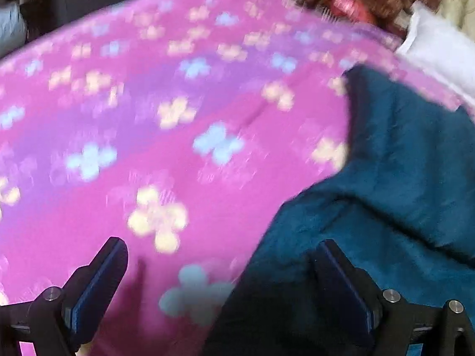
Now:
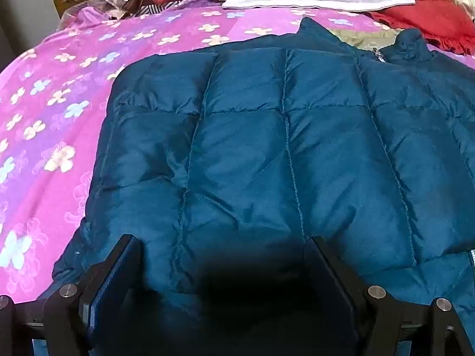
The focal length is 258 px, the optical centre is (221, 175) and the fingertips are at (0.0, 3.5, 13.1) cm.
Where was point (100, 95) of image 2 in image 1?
[307, 66]
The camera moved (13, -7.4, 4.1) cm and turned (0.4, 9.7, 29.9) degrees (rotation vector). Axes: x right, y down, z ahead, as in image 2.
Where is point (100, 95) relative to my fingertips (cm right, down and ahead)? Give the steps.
In image 1: (307, 66)
Lens distortion: too large to triangulate
Depth ≈ 29.1 cm
Right of the camera ≈ -15.5 cm
Down from the camera ≈ -10.2 cm
From the fingertips = (right, down, depth) - fingertips = (-15.5, -10.2, 29.1) - (0.0, 3.5, 13.1) = (-15.5, -13.7, 16.0) cm
Between the fingers? no
